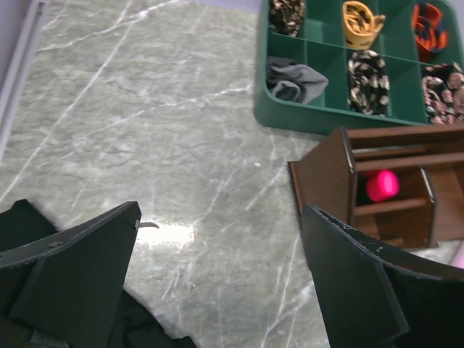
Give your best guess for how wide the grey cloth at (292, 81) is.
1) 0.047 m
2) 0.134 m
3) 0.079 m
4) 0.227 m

1

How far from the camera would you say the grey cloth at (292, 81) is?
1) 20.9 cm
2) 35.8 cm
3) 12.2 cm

2

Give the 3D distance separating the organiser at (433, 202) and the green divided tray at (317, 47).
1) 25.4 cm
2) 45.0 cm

1

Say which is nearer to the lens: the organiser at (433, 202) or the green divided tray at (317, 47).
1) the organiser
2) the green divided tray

1

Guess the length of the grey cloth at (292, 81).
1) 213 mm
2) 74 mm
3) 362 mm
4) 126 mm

2

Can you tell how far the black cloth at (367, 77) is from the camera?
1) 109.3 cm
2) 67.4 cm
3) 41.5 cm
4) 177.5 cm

3

